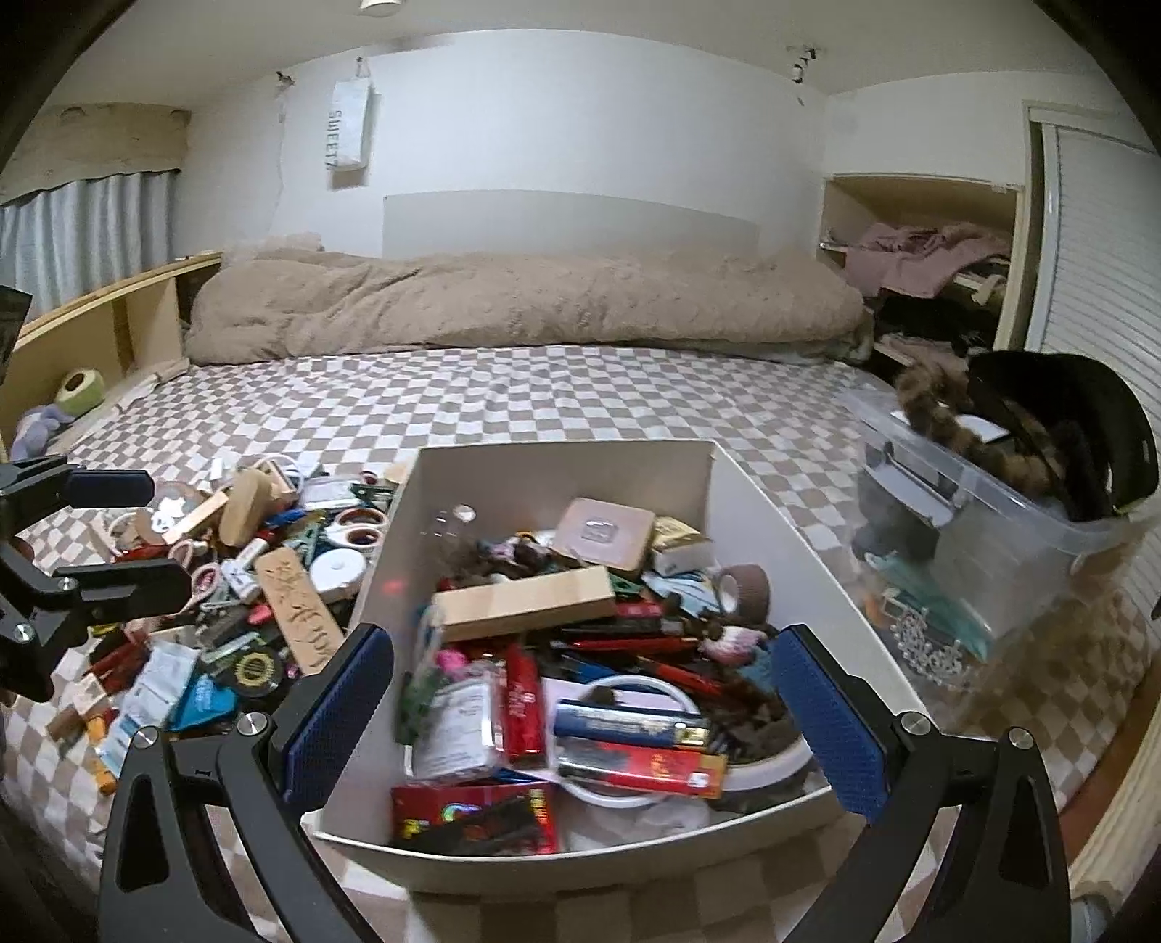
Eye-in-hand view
Query: Mirror the photo across its vertical centre line. From the wooden block at (522, 603), which way is the brown tape roll now, right or left?
Result: Left
Query: If sunlight bounced off a mirror at the wooden block at (522, 603) and landed on the brown tape roll, which way in the frame would the reflected light travel, left or right?
Result: Right
